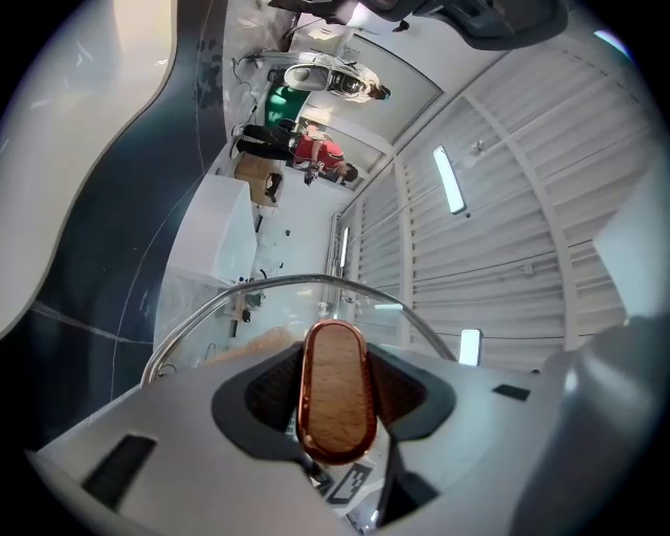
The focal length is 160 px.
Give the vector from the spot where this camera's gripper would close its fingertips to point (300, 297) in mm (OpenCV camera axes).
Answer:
(-929, 872, 4159)

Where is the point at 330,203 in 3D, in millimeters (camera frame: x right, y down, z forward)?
(-121, -1953, 4830)

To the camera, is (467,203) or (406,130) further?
(406,130)

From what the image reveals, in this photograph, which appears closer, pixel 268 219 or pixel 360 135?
pixel 360 135

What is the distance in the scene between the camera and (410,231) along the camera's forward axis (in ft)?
8.092

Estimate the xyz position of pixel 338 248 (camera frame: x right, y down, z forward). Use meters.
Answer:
(0.145, -0.510, 4.955)

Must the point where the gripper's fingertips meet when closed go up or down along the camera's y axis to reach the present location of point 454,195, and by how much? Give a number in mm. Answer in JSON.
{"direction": "up", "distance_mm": 842}

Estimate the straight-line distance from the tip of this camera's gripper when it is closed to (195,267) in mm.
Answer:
1029

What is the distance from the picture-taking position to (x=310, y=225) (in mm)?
4979

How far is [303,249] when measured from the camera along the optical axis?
4736 mm

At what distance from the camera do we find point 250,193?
85.30 inches

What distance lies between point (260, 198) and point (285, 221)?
2.416 metres

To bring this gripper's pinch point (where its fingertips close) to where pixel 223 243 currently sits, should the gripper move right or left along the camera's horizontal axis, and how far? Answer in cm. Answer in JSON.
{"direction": "left", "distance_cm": 69.5}

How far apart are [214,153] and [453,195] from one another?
2091mm

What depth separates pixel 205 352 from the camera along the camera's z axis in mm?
1877

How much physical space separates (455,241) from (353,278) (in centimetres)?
242.2

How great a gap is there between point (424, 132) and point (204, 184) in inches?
138.30

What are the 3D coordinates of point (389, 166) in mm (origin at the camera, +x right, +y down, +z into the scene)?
(1284, -2250, 3171)

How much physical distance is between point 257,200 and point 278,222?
2291mm

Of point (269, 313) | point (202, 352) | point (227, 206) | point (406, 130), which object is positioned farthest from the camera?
point (269, 313)

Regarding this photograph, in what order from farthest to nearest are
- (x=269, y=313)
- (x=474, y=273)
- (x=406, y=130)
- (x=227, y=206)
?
(x=269, y=313) → (x=406, y=130) → (x=474, y=273) → (x=227, y=206)

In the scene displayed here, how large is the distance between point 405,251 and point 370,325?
158.4cm

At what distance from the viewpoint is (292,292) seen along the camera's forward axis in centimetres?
422.0

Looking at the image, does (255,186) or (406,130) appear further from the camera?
(406,130)

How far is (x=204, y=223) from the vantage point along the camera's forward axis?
31.76 inches

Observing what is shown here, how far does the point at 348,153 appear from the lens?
3242 millimetres

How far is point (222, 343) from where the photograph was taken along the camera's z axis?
2748 mm
